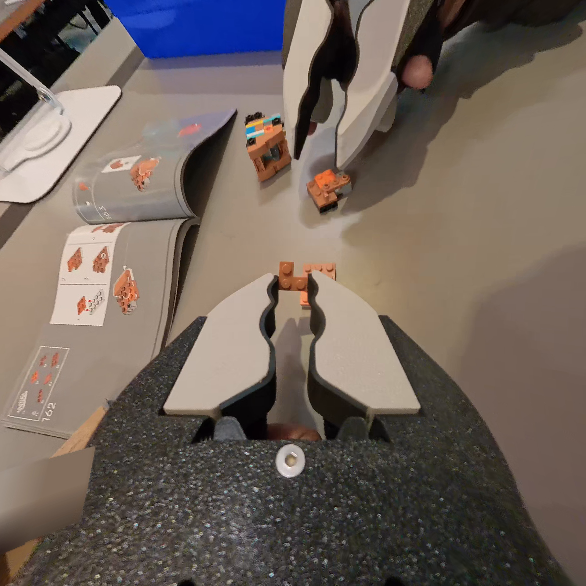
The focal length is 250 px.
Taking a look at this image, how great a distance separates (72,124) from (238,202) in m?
0.341

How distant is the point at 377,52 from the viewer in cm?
14.2

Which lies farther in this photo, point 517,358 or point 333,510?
point 517,358

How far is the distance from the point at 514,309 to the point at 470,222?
6.6 cm

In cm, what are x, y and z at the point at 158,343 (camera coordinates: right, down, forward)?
(-10.4, 3.9, 19.0)

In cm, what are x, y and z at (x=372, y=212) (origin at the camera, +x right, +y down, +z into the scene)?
(6.4, -6.4, 19.8)

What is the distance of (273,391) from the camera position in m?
0.076

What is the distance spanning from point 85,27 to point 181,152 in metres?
3.292

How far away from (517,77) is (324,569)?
0.352 meters

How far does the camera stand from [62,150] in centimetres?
33.9

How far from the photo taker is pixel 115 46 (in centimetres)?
45.3

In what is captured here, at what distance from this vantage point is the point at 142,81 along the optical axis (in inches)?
14.79

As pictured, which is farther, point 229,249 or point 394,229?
point 229,249

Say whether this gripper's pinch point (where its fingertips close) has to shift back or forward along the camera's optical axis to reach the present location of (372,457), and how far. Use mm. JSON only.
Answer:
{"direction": "back", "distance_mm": 94}

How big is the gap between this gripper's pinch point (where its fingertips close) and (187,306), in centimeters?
10.6

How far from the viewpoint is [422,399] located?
0.065 m

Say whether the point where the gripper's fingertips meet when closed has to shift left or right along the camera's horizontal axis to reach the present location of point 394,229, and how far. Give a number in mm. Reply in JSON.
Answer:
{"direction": "right", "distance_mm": 78}

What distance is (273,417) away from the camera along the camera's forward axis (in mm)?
156

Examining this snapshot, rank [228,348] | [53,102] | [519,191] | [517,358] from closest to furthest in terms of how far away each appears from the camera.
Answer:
[228,348]
[517,358]
[519,191]
[53,102]

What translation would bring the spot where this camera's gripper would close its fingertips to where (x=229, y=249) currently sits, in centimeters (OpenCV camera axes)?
(-5.6, -2.9, 7.2)

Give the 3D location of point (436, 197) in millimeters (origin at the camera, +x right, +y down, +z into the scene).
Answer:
(111, -73, 190)

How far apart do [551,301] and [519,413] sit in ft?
0.229

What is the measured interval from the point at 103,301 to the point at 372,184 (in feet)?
0.823

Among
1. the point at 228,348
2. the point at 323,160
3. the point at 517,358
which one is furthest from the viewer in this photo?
the point at 323,160

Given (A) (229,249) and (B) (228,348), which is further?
(A) (229,249)

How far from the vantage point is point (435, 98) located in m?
0.229

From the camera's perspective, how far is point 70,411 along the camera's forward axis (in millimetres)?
185
